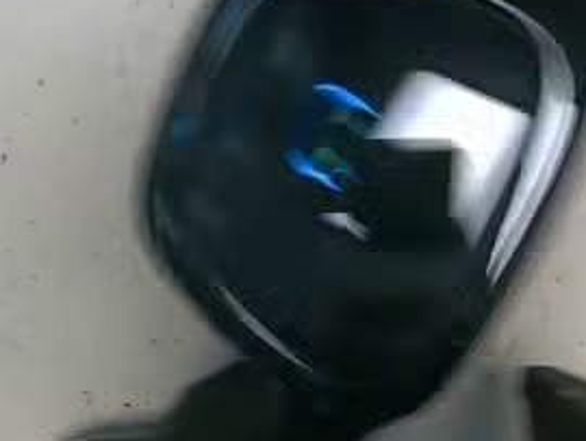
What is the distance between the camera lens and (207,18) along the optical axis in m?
0.118

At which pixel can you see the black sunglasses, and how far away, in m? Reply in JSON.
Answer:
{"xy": [359, 181], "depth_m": 0.116}

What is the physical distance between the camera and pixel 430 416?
5.40 inches

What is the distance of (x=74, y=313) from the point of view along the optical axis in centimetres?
12.5

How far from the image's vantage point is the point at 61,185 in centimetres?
12.1

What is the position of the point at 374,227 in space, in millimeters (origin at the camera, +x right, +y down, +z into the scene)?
(11, 1, 117)

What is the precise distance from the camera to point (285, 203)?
0.384 ft

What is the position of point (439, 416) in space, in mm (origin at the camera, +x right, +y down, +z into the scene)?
(24, 32, 137)

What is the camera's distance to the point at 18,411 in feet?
0.415

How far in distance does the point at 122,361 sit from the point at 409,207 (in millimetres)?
48

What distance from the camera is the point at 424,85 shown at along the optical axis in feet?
0.375

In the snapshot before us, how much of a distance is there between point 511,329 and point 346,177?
41 millimetres

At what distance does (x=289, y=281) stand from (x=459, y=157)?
0.028m

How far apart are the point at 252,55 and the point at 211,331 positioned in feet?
0.128

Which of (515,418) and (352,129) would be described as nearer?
(352,129)

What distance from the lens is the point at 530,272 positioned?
0.134m
